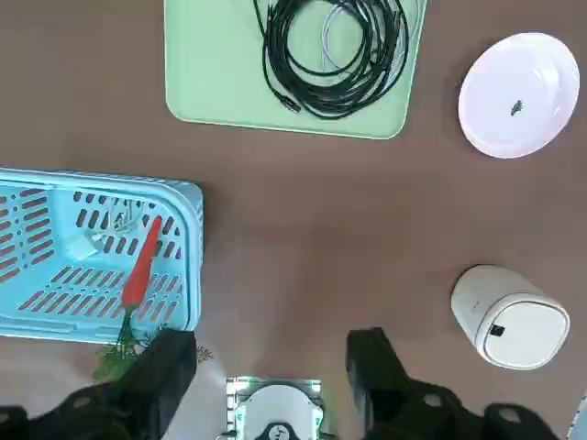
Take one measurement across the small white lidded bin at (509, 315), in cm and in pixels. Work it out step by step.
Physical size ≈ 13.9 cm
Edges: (480, 354), (530, 283)
Size in pixels = √((530 - 480)² + (354 - 283)²) = 87 px
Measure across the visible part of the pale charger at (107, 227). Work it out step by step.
Physical size ≈ 14.6 cm
Edges: (73, 259), (132, 206)
Size in pixels = √((132 - 73)² + (259 - 206)²) = 79 px
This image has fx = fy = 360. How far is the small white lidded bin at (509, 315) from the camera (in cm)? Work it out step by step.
Distance = focal length · physical size / size in pixels = 360 · 13.9 / 87 = 57.5 cm
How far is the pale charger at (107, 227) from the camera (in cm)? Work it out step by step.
Distance = focal length · physical size / size in pixels = 360 · 14.6 / 79 = 66.5 cm
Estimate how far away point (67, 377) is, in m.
0.728
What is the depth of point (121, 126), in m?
0.571
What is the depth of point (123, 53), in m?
0.536
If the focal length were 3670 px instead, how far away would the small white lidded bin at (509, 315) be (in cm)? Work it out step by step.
Distance = focal length · physical size / size in pixels = 3670 · 13.9 / 87 = 586.4 cm
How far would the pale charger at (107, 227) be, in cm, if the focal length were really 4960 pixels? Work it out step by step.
Distance = focal length · physical size / size in pixels = 4960 · 14.6 / 79 = 916.7 cm
